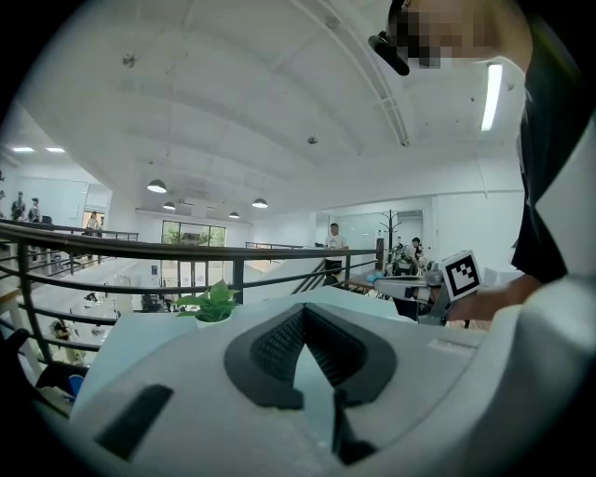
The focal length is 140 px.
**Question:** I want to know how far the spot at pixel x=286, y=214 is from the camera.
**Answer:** 536.7 centimeters

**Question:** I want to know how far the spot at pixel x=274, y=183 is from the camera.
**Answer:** 538.2 centimeters

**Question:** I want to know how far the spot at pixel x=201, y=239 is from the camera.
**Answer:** 536.8 centimeters

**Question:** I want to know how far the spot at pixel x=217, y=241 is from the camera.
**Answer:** 570.8 centimeters

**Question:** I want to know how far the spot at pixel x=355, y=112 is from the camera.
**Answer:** 211.4 centimeters

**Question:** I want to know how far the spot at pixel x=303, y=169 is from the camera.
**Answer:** 453.5 centimeters

